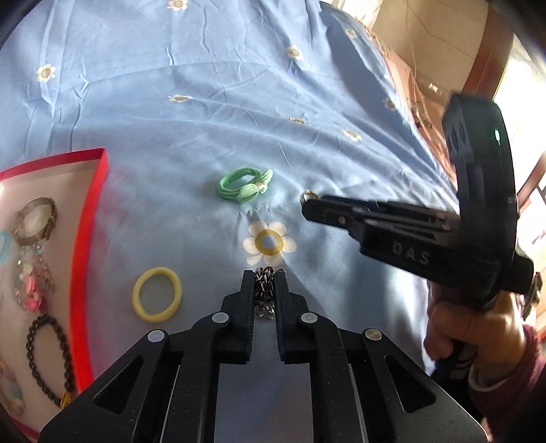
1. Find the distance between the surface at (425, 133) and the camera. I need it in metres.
0.665
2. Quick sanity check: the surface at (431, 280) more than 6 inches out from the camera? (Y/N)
N.
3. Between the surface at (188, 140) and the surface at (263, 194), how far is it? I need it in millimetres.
118
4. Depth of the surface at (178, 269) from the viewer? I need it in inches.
5.6
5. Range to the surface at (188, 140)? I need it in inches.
9.1
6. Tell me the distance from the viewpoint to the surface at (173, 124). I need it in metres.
0.238
